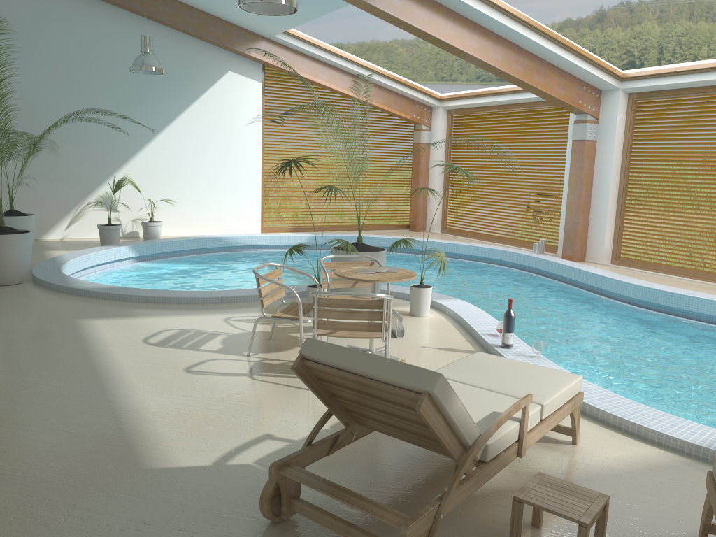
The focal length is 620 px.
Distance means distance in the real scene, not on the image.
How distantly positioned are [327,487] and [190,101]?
11425mm

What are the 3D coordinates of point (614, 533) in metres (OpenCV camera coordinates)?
(1.17, 1.21, 2.84)

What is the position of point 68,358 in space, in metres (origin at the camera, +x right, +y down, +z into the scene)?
(-2.33, 0.72, 5.00)

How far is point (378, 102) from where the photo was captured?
47.3ft

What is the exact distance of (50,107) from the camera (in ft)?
37.4

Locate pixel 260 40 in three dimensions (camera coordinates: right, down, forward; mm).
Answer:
(-2015, -4716, 12809)

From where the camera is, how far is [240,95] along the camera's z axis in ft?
43.0

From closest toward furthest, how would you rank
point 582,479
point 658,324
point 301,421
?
point 582,479 → point 301,421 → point 658,324

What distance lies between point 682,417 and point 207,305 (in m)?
4.78

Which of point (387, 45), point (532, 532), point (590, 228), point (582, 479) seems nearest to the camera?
point (532, 532)

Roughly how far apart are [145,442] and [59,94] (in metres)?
9.89

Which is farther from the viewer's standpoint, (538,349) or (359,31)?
(359,31)

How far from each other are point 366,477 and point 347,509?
321 mm

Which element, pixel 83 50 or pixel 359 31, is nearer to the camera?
pixel 83 50

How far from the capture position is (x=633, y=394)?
537 centimetres

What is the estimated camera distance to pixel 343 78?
1388cm

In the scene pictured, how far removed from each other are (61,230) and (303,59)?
6045 millimetres

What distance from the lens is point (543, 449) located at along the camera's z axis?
12.0ft

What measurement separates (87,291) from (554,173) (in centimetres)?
924

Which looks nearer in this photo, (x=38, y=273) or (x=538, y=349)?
(x=538, y=349)

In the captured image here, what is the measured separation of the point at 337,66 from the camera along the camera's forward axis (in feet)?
45.0

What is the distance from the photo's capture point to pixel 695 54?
16311 mm

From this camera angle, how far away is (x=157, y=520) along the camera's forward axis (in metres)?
2.81
